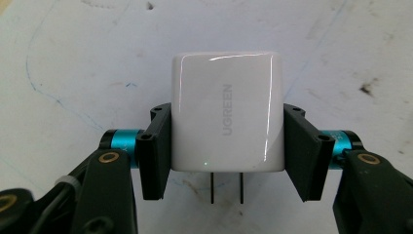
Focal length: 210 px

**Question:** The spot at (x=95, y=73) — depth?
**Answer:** 146 mm

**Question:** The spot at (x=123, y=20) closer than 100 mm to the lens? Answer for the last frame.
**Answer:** no

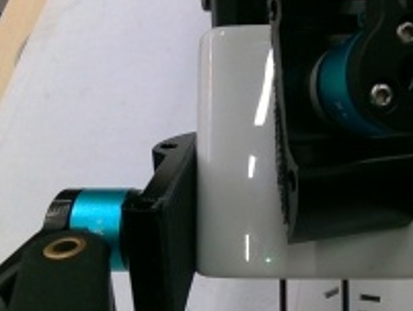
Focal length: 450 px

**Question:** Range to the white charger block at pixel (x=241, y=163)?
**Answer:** 79 mm

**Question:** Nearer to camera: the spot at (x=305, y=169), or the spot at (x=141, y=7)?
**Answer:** the spot at (x=305, y=169)

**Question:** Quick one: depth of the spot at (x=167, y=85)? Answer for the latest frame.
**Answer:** 307 mm

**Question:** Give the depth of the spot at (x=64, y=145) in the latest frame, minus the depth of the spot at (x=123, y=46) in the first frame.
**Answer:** 181 mm

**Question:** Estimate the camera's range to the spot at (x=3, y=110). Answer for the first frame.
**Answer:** 146 mm

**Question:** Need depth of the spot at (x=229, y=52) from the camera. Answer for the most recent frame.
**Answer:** 85 mm

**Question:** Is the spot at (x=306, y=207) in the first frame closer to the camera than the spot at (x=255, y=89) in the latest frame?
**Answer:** no

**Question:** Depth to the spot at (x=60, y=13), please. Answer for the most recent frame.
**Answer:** 406 mm

